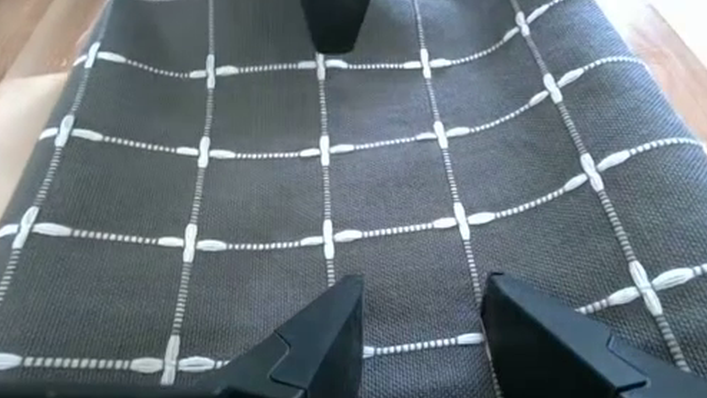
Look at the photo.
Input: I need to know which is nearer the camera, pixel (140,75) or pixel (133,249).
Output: pixel (133,249)
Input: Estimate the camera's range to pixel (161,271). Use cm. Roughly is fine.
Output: 12
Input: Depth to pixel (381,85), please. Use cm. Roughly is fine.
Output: 15
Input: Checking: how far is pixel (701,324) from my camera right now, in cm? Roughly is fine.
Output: 9
